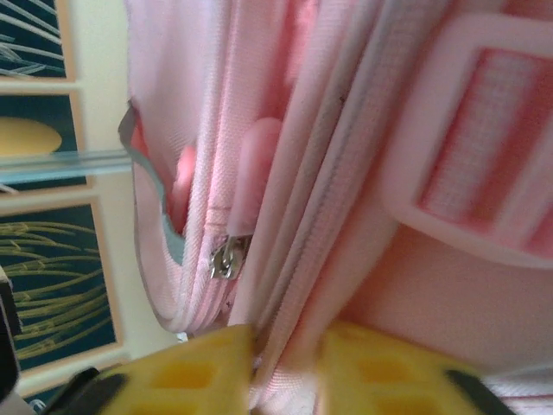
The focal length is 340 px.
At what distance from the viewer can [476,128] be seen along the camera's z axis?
0.190 feet

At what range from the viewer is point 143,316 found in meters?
0.724

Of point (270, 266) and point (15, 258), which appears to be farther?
point (15, 258)

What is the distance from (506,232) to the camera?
6.1 centimetres

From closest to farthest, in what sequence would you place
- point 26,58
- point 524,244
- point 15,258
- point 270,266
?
point 524,244
point 270,266
point 26,58
point 15,258

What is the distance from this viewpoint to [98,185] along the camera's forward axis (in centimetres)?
77.0

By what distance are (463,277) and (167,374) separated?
64mm

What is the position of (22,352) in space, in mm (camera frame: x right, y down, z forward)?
(-479, 266, 636)

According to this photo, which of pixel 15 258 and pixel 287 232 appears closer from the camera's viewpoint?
pixel 287 232

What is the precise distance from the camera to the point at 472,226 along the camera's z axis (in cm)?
6.3

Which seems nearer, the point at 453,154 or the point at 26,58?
the point at 453,154

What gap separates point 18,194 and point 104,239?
0.190 metres

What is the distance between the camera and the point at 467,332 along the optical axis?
0.233 feet

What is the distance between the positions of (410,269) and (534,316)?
0.024m

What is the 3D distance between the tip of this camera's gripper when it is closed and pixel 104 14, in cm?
48.3

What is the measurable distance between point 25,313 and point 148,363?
2.503 ft

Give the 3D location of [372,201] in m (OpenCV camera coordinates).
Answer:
(0.019, -0.002, 0.069)

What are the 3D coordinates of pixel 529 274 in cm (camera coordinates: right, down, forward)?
(4.8, 1.2, 6.4)

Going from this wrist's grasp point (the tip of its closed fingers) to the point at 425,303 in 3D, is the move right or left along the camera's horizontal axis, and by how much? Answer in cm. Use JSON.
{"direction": "right", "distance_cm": 3.0}

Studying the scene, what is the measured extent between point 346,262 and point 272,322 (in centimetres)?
2.4

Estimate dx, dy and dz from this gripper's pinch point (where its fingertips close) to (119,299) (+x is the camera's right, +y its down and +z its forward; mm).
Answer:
(-334, 153, 626)

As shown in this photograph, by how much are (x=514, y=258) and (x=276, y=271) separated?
47 mm

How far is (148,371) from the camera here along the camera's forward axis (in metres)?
0.067

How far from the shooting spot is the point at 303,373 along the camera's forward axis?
0.084 metres

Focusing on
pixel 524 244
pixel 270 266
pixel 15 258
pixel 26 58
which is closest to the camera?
pixel 524 244

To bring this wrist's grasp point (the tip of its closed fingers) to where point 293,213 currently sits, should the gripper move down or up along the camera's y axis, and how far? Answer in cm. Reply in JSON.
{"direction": "up", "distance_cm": 3.4}

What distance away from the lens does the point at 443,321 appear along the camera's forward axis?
0.073 meters
